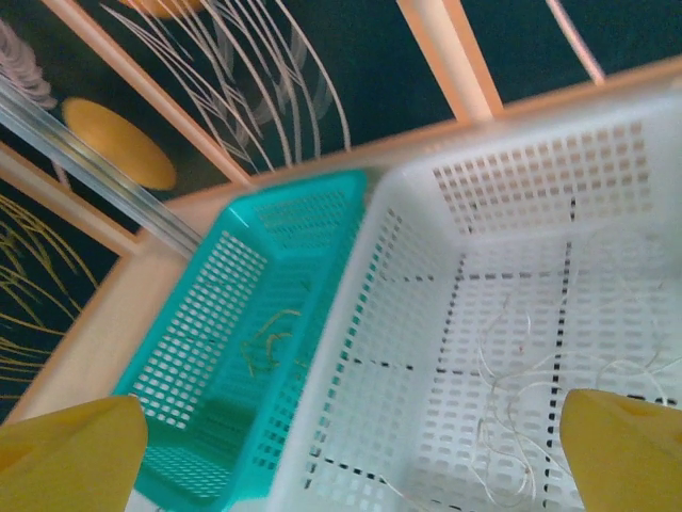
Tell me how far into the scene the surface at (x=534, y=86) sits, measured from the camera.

approx. 336 millimeters

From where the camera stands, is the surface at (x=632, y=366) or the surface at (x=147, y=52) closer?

the surface at (x=632, y=366)

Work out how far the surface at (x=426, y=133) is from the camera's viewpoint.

approx. 414 millimeters

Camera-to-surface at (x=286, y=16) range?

approx. 360 millimeters

